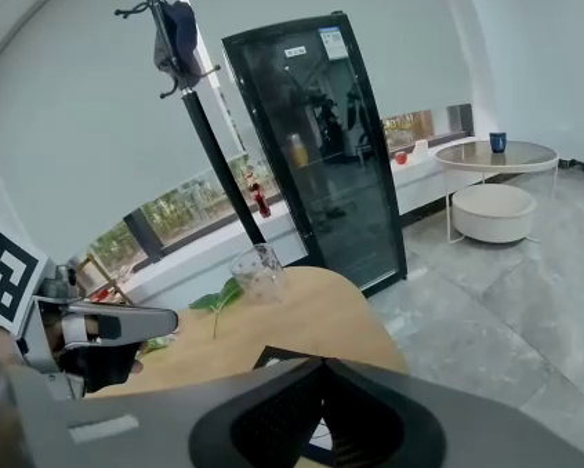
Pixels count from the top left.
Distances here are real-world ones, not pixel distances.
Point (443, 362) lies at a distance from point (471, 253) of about 0.572 m.
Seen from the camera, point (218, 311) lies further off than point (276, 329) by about 0.099 m.
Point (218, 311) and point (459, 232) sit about 1.157 m from each other.
